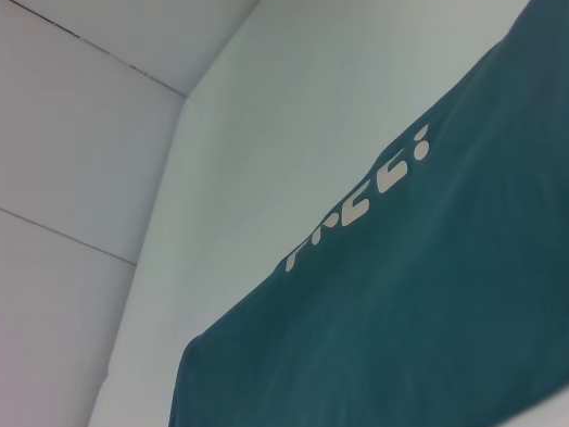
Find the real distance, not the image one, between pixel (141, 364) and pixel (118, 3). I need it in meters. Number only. 0.655
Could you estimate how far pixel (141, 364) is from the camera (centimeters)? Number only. 85.5
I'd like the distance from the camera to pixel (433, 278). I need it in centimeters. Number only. 40.1
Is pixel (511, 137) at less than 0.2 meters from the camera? no
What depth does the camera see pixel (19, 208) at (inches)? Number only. 41.6
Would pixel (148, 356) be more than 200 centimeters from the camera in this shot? no
